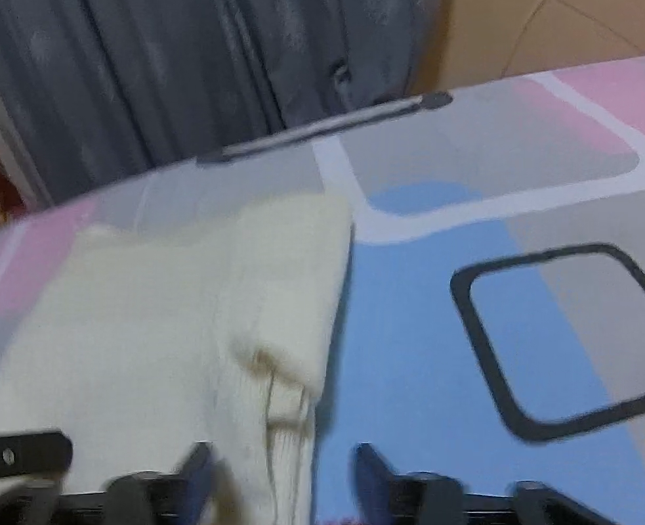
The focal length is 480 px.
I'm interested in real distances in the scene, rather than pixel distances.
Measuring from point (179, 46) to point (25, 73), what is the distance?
1.427 feet

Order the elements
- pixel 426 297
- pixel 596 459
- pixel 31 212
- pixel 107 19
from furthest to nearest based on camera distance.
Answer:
pixel 31 212, pixel 107 19, pixel 426 297, pixel 596 459

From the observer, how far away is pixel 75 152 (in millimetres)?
1215

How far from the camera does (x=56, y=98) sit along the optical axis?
1.119m

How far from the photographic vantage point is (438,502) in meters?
0.082

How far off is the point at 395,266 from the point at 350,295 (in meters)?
0.032

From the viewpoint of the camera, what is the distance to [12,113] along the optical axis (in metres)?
1.161

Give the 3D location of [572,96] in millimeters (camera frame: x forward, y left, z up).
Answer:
(387, -228, 157)

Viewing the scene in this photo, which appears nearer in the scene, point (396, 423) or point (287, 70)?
point (396, 423)

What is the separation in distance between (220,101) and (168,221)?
92.5 cm

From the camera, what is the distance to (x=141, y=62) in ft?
3.679

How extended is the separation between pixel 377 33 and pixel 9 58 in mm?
960

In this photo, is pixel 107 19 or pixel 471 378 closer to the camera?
pixel 471 378

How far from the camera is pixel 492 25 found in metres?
1.071

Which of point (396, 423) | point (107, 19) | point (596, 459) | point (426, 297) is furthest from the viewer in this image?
point (107, 19)

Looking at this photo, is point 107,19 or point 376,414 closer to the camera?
point 376,414

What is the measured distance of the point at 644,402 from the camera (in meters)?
0.169

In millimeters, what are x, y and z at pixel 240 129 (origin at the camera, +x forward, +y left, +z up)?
(1254, 208, 356)

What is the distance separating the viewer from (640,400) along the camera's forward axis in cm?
17.0

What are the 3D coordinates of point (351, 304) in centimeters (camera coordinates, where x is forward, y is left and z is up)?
(25.6, -1.5, -2.2)

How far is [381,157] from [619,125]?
0.202 metres

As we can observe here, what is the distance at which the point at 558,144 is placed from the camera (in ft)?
1.100

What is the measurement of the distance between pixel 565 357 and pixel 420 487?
0.454 ft
